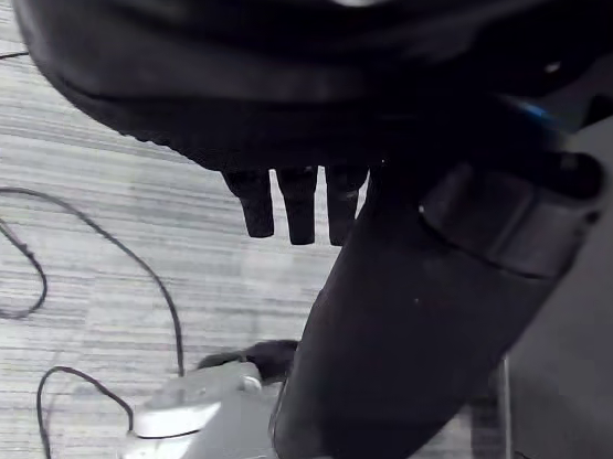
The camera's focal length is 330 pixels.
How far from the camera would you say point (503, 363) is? ~38.0 cm
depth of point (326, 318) ~6.7 cm
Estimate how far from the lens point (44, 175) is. ~53.3 cm
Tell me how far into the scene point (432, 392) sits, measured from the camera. ~6.3 cm
